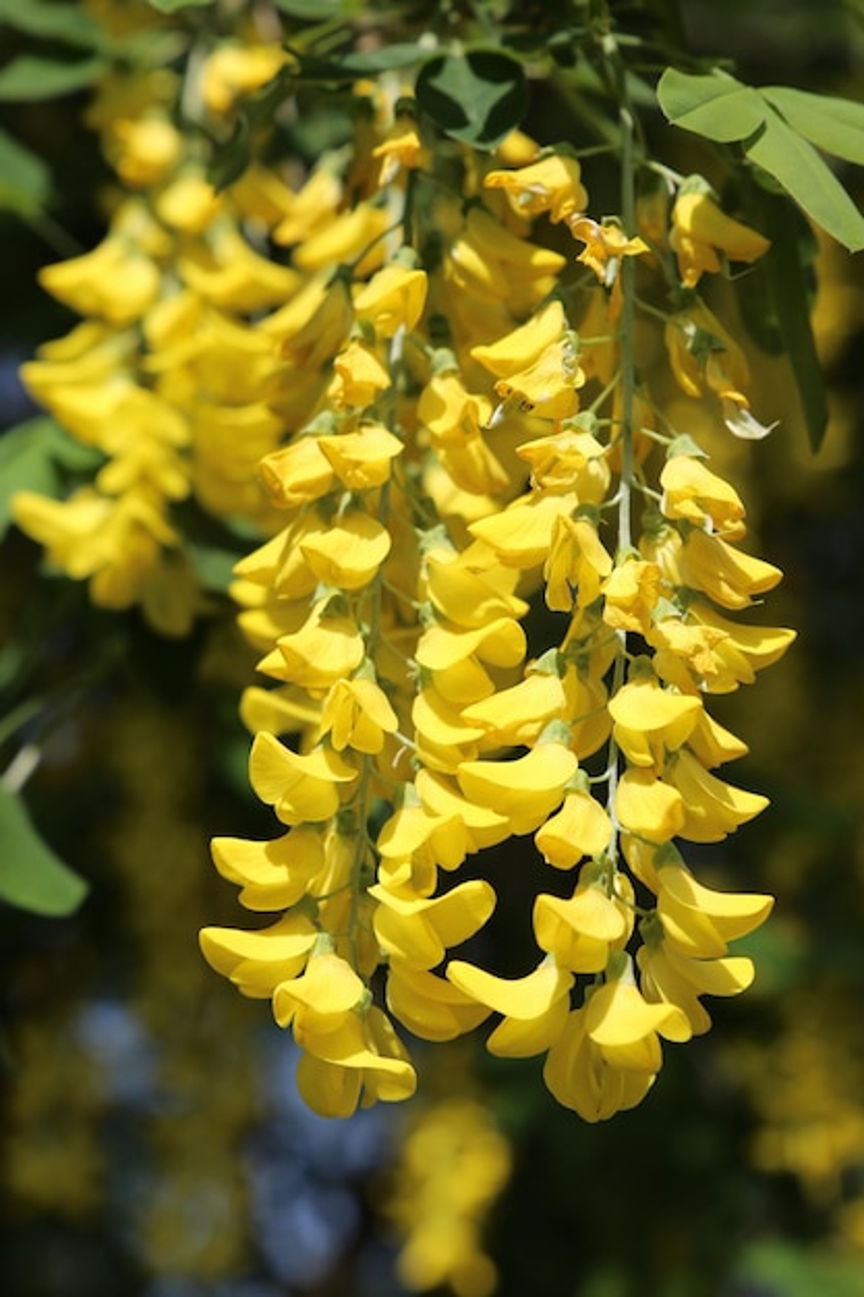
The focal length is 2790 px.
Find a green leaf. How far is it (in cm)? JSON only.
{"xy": [792, 303], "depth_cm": 54.1}
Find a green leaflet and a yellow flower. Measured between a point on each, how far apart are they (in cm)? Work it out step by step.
Green leaflet: at (473, 96), depth ~ 55.1 cm
Yellow flower: at (519, 1005), depth ~ 44.9 cm
Difference across the image ~ 16.7 cm
Depth difference = 55.1 - 44.9 = 10.2 cm
Straight-line distance = sqrt(difference across the image**2 + depth difference**2) = sqrt(16.7**2 + 10.2**2) = 19.6 cm
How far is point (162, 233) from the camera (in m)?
0.710
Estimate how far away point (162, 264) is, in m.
0.713
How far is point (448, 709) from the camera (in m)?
0.484
